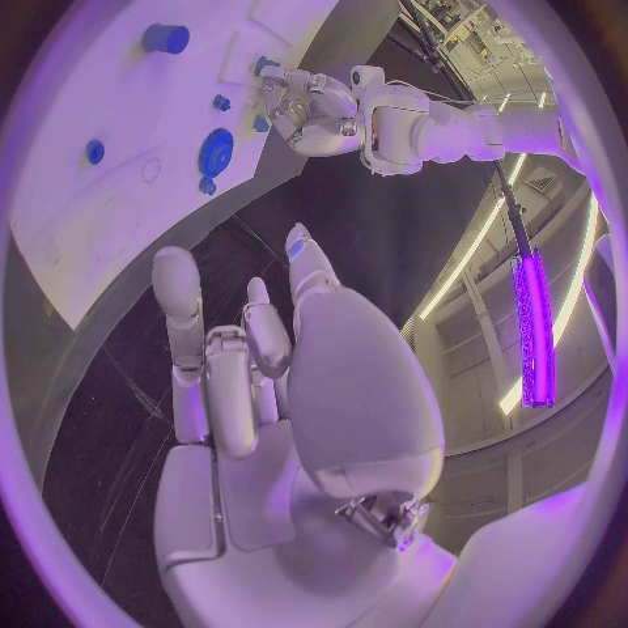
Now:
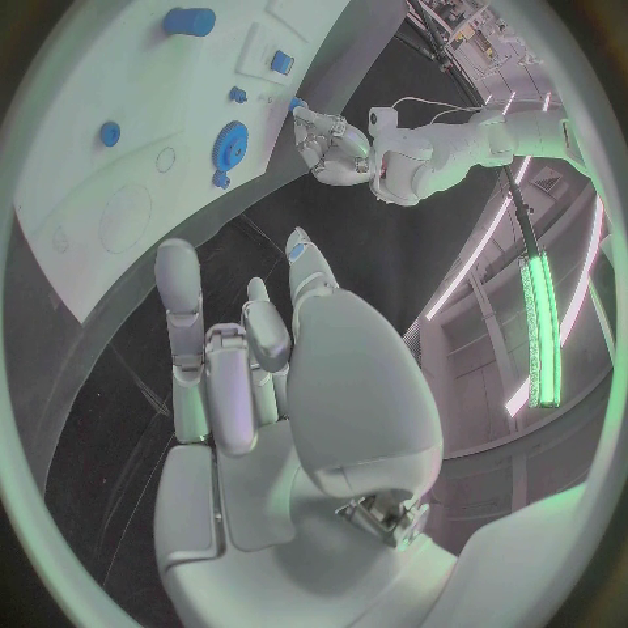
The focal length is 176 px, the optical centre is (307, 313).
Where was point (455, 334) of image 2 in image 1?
[450, 333]
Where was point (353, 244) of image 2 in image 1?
[345, 245]
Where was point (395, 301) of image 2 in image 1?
[388, 301]
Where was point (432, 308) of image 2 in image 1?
[426, 307]
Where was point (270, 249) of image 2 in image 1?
[262, 250]
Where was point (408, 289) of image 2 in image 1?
[401, 290]
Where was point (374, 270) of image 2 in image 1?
[367, 271]
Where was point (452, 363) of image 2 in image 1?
[446, 361]
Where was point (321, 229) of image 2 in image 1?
[313, 231]
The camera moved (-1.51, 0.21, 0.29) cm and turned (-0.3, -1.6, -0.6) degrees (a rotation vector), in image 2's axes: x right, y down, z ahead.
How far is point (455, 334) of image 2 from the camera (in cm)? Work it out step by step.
In image 1: (450, 333)
Lens distortion: too large to triangulate
Estimated depth: about 207.5 cm
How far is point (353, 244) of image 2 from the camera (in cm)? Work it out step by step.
In image 1: (345, 245)
Lens distortion: too large to triangulate
Estimated depth: about 98.4 cm
